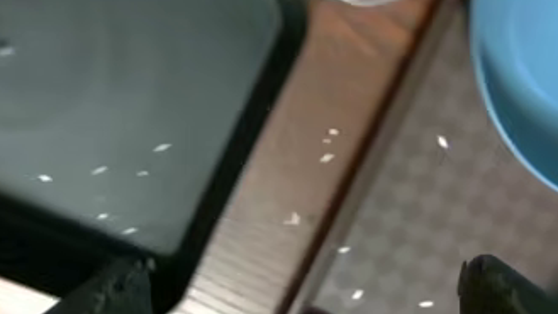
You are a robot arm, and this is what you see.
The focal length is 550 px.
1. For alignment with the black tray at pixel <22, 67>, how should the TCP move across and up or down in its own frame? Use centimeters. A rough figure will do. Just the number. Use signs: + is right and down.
-14, 4
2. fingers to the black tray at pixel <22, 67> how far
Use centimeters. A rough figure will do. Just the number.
24
